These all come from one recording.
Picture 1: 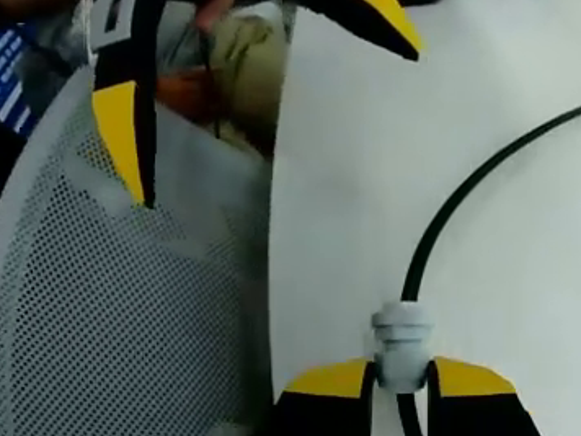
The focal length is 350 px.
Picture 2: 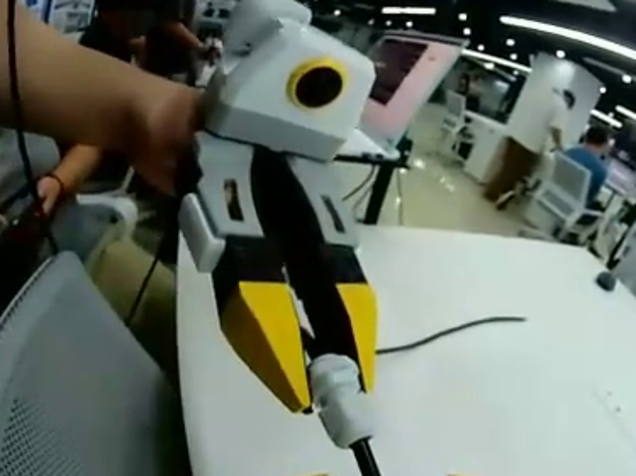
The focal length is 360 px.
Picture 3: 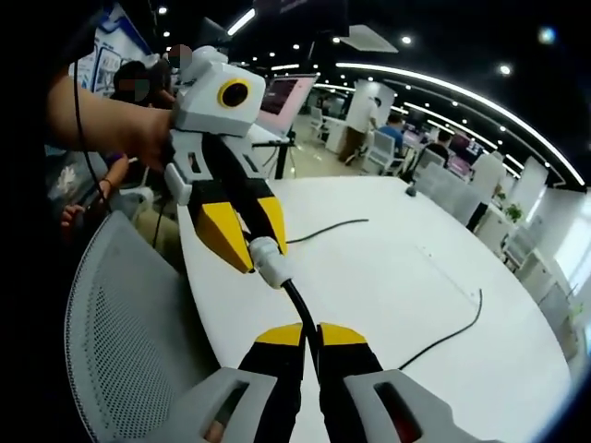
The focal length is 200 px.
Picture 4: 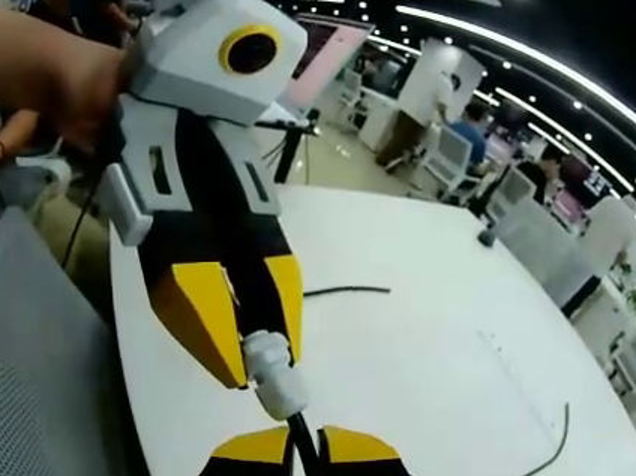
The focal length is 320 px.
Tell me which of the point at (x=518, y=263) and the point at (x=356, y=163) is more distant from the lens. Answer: The point at (x=356, y=163).
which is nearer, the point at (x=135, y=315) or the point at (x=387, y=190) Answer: The point at (x=135, y=315).
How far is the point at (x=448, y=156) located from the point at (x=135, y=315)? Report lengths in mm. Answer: 3101 millimetres.
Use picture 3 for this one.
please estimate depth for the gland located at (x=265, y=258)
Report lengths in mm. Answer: 115 millimetres.
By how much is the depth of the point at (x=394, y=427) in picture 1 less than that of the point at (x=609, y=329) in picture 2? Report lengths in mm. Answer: 422 millimetres.
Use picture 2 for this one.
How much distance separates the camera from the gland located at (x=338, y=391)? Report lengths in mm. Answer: 110 millimetres.
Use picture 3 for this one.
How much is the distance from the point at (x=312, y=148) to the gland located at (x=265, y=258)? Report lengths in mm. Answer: 4404 millimetres.
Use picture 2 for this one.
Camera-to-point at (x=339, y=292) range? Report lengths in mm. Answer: 140 millimetres.
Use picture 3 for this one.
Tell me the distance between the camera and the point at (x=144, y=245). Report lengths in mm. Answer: 231 millimetres.
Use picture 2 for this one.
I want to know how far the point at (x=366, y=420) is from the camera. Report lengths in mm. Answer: 104 millimetres.
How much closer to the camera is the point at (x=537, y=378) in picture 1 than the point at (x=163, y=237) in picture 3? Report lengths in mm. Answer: 419 millimetres.
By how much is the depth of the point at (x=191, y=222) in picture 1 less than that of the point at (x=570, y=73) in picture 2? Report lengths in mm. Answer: 4056 millimetres.
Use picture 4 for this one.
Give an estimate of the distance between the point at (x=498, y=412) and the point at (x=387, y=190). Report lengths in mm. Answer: 3002 millimetres.
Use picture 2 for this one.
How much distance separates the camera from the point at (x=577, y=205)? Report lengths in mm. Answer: 2355 millimetres.
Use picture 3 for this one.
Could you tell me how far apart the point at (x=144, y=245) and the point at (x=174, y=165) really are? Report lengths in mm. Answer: 211 millimetres.
